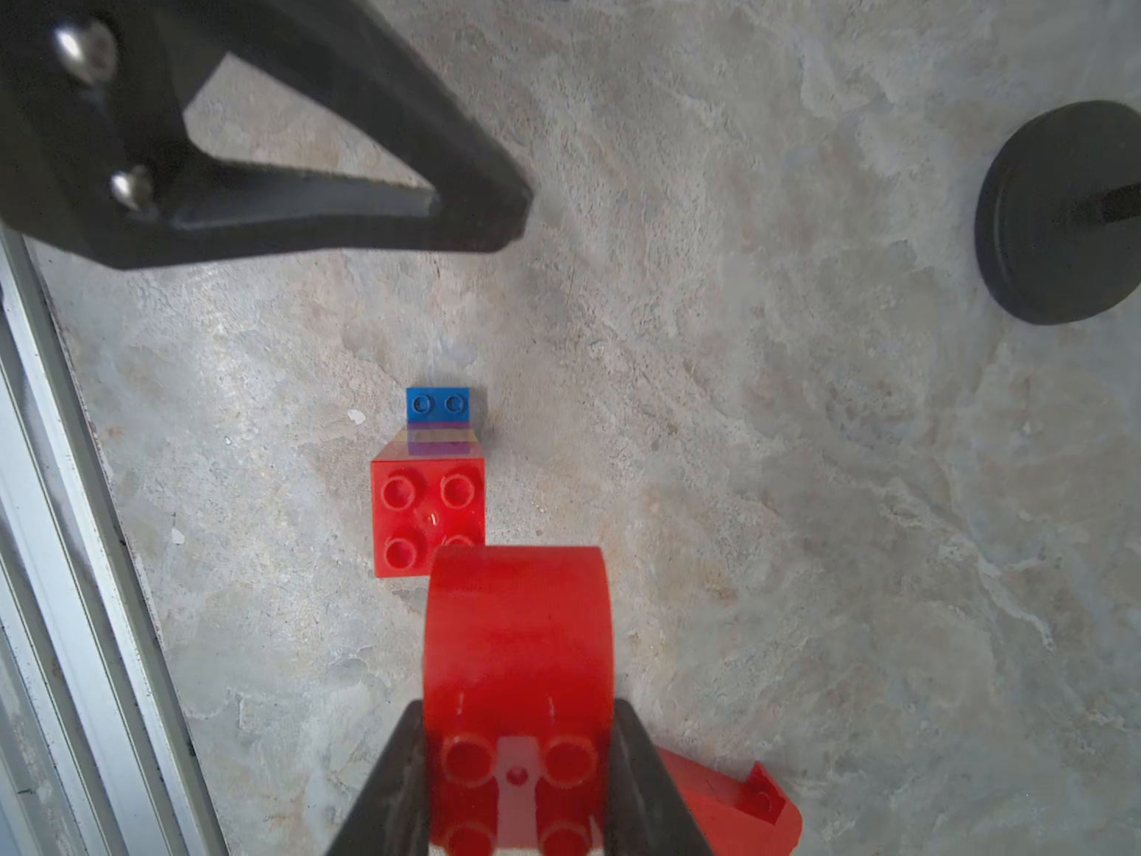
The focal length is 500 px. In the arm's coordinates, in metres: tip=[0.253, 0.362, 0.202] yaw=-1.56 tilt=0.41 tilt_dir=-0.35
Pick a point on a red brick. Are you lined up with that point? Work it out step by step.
Red brick: at (517, 639)
Where the gripper would land: (518, 722)
Error right in the image: about -0.002 m
Error up in the image: about 0.020 m
Image right, in the arm's axes = (cos(yaw), sin(yaw)) = (cos(-1.56), sin(-1.56)) = (0.011, -1.000)
Image up, in the arm's axes = (-sin(yaw), cos(yaw)) = (1.000, 0.011)
Move = error right * image right + error up * image up = -0.002 * (0.011, -1.000) + 0.020 * (1.000, 0.011) = (0.020, 0.002) m
Target = tip + move = (0.253, 0.362) + (0.020, 0.002) = (0.273, 0.364) m
Length of the move = sqrt(0.020^2 + 0.002^2) = 0.02010 m
Lined up (within 0.02 m)? 0.02010 >= 0.02, so no
